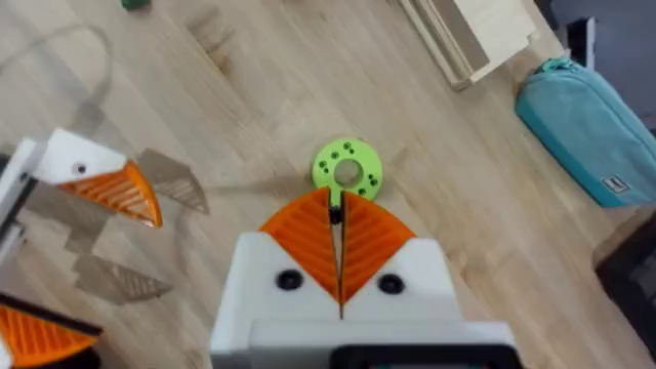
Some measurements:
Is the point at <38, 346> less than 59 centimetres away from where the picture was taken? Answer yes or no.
yes

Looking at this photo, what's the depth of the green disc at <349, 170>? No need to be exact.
about 49 centimetres

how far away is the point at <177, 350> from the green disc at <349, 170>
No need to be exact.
about 31 centimetres

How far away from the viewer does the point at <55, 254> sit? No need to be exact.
about 43 centimetres

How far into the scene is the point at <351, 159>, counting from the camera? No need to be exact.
about 48 centimetres

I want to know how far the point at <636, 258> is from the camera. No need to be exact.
about 51 centimetres

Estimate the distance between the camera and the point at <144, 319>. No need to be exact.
about 45 centimetres

